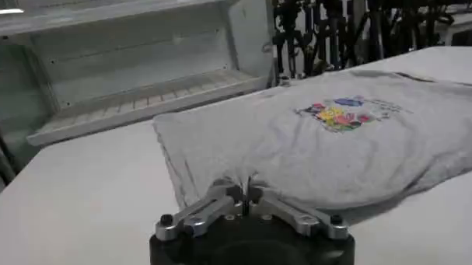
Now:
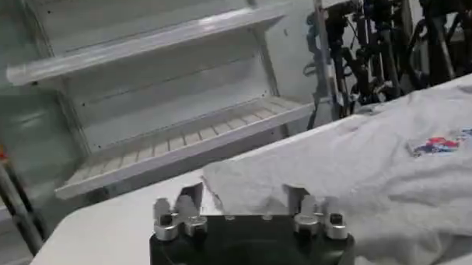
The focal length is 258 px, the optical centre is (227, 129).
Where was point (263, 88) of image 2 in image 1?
[224, 61]
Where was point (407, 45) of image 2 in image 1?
[354, 33]
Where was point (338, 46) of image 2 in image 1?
[292, 28]
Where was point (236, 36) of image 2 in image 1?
[203, 9]
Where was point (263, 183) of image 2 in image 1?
[195, 128]
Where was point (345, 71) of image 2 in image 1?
[294, 52]
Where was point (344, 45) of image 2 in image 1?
[296, 28]
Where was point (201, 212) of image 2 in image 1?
[148, 144]
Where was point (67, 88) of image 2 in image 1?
[35, 45]
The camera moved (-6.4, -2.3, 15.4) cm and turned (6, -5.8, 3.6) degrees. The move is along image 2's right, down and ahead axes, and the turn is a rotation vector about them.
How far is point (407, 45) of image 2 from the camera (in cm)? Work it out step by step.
In image 1: (354, 33)
Lens distortion: small
Corrected for the turn = (354, 33) rotated by (-6, 5.8, -3.6) degrees = (377, 50)
Shift in x = 377 − 407 = -30 px
Pixels from centre = 377 − 227 = 150 px
Depth = (focal length × move right − pixels from centre × move ahead) / shift = (258 × (-6.4) − 150 × 15.4) / (-30) = (-1651.2 − 2310) / (-30) = -3961.2 / (-30) = 132.0 cm
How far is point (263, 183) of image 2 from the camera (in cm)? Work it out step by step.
In image 1: (195, 128)
Lens distortion: small
Corrected for the turn = (195, 128) rotated by (-6, 5.8, -3.6) degrees = (222, 156)
Shift in x = 222 − 263 = -41 px
Pixels from centre = 222 − 227 = -5 px
Depth = (focal length × move right − pixels from centre × move ahead) / shift = (258 × (-6.4) − (-5) × 15.4) / (-41) = (-1651.2 − (-77)) / (-41) = -1574.2 / (-41) = 38.4 cm
